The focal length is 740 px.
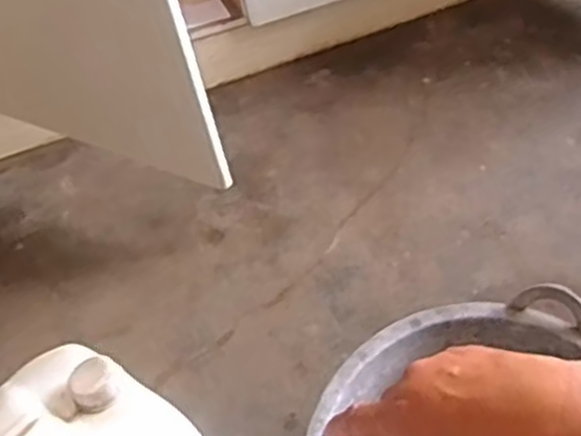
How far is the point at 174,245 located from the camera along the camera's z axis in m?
1.116

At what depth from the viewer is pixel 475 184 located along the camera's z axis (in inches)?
45.20

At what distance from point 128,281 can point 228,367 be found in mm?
208

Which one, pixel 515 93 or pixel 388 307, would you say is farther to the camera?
pixel 515 93

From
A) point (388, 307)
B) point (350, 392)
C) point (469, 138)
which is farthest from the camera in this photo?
point (469, 138)

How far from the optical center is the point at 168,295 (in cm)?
106.7

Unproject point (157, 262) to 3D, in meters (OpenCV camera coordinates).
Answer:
(-0.177, 0.062, 1.105)

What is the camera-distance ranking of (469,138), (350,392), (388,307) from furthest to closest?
(469,138), (388,307), (350,392)

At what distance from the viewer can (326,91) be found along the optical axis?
1.311 meters

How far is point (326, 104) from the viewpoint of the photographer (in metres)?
1.294

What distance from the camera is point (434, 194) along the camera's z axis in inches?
45.32

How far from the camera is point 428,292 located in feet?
3.395

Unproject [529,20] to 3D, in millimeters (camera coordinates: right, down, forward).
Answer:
(471, -390, 1392)

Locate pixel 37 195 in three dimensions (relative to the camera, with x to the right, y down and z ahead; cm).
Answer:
(-37.8, -3.6, 125.0)

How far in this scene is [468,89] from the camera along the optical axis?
50.53 inches

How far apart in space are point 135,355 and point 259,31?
23.69 inches

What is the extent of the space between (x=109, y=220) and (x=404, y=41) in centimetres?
61.1

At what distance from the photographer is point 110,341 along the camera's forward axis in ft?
3.413

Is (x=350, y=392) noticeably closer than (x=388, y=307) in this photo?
Yes

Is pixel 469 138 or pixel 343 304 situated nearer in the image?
pixel 343 304

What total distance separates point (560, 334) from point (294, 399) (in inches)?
13.46

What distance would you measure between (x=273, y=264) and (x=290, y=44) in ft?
1.473

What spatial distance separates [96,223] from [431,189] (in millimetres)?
516
